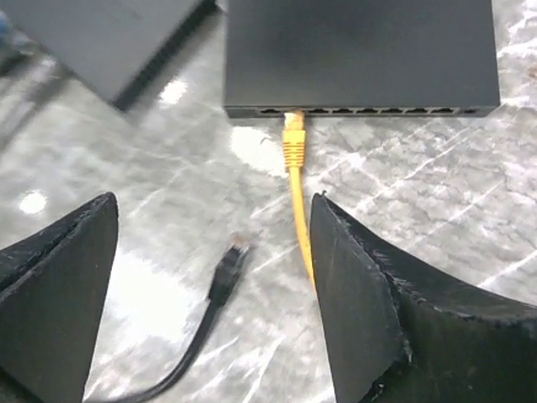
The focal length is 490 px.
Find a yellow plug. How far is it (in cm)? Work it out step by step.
Pixel: (292, 136)
Edge pixels: (292, 112), (301, 258)
Apparent span = √((301 - 292)² + (258 - 112)²) = 146 px
True span ≈ 8.8 cm
Depth = focal length · true span / apparent span = 490 · 8.8 / 146 = 29.5 cm
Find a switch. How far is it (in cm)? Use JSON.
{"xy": [362, 26], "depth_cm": 29.3}
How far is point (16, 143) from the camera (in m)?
0.336
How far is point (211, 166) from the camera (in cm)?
31.3
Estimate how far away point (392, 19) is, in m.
0.291
